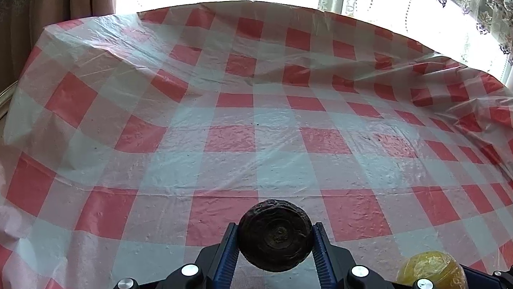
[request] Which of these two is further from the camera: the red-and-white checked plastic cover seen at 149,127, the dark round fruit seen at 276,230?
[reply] the red-and-white checked plastic cover
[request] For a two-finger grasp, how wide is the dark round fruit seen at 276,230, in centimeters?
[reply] about 3.9cm
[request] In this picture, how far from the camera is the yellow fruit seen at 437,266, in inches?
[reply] about 4.1in
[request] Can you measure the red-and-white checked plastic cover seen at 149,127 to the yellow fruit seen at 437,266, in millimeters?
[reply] about 322mm
